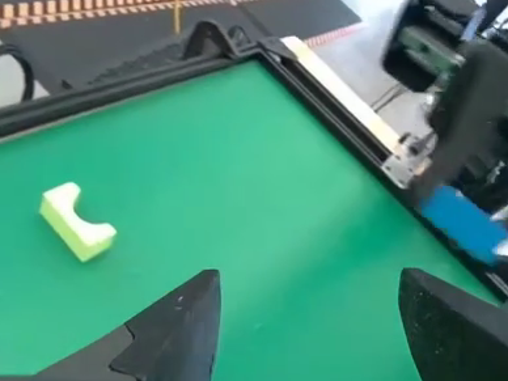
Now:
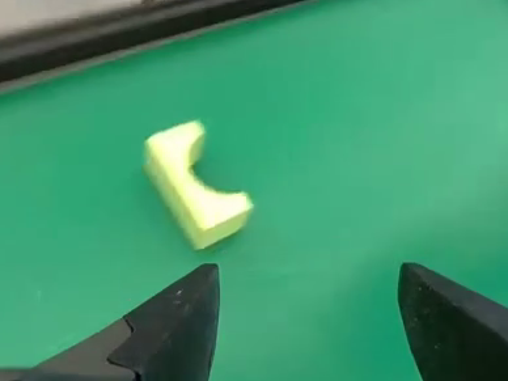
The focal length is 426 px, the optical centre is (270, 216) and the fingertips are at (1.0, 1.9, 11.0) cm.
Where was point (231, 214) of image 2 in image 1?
[103, 236]
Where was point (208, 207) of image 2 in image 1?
[88, 233]
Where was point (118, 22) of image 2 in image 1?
[5, 118]
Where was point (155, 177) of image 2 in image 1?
[49, 217]
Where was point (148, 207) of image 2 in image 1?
[45, 237]
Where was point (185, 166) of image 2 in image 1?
[71, 209]
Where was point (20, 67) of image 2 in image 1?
out of view
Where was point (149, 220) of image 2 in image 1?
[46, 245]
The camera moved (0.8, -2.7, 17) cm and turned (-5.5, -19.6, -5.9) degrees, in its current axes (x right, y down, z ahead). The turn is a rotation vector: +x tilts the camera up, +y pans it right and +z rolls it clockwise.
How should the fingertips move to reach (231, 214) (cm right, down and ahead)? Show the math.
In image 1: (103, 236)
Lens distortion: small
Without the rotation = (103, 236) rotated by (5.5, 19.6, 5.9) degrees = (257, 186)
Parallax in y = 186 - 214 = -28 px
Pixels from centre = 186 - 216 = -30 px
Depth = (focal length · move down - pixels from centre · move ahead) / parallax = (426 · (-2.7) - (-30) · 17) / (-28) = (-1150.2 - (-510)) / (-28) = -640.2 / (-28) = 22.9 cm
Right of the camera = (x - centre x) · depth / focal length = (231 - 270) · 22.9 / 426 = -2.1 cm
Down from the camera = (y - centre y) · depth / focal length = (214 - 216) · 22.9 / 426 = -0.1 cm
Offset = (right, down, depth) - fingertips = (-2.1, -0.1, 22.9) - (1.0, 1.9, 11.0) = (-3.1, -2.0, 11.9) cm
Between the fingers? no
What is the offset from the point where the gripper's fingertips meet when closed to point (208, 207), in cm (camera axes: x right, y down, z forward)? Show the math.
In image 1: (88, 233)
Lens distortion: small, but the point shifts too little to triangulate reliably
Estimated depth ≈ 22.3 cm
Right of the camera = (x - centre x) · depth / focal length = (208 - 270) · 22.3 / 426 = -3.2 cm
Down from the camera = (y - centre y) · depth / focal length = (207 - 216) · 22.3 / 426 = -0.5 cm
Offset = (right, down, depth) - fingertips = (-3.2, -0.5, 22.3) - (1.0, 1.9, 11.0) = (-4.2, -2.4, 11.3) cm
Between the fingers? no
